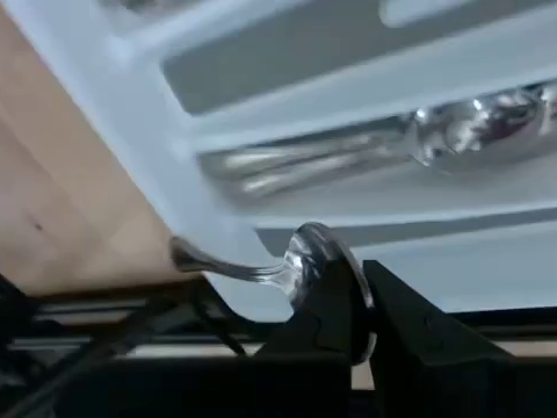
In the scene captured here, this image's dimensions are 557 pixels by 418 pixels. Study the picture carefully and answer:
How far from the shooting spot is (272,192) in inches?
9.41

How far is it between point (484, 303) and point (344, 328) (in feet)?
0.537

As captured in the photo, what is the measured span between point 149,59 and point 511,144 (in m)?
0.192

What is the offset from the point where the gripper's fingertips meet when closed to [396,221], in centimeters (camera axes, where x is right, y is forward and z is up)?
(4.2, 8.7, 1.3)

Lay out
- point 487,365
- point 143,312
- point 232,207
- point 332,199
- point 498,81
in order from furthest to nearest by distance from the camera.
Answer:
point 143,312
point 232,207
point 332,199
point 498,81
point 487,365

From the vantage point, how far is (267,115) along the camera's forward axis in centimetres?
20.5

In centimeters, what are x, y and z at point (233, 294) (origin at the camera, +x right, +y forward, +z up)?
(-3.0, 26.2, -5.9)

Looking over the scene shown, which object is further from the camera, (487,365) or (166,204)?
(166,204)

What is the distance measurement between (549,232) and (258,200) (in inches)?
6.98

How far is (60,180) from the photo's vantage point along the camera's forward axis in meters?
0.310

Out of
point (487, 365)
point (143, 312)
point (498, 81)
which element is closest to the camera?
point (487, 365)

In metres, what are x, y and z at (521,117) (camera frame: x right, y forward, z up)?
(0.110, 0.160, 0.042)

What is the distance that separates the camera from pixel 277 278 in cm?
13.2

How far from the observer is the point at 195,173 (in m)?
0.240

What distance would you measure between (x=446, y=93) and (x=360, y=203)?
77 millimetres

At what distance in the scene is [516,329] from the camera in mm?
252

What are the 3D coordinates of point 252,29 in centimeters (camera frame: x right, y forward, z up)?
(-1.3, 19.2, 9.1)

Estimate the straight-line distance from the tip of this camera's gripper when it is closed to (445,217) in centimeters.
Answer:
9.8

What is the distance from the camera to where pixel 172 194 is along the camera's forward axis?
227 millimetres

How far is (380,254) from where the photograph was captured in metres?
0.249

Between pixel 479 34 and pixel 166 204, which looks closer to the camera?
pixel 479 34

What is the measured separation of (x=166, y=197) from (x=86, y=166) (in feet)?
0.345

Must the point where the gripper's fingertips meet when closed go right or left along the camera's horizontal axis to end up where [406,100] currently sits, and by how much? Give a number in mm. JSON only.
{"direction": "right", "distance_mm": 35}

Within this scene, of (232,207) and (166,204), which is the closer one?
(166,204)

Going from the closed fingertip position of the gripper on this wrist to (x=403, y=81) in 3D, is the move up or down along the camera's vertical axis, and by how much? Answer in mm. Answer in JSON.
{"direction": "up", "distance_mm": 78}

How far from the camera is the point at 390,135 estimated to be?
18.6 centimetres

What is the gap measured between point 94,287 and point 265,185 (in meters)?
0.255
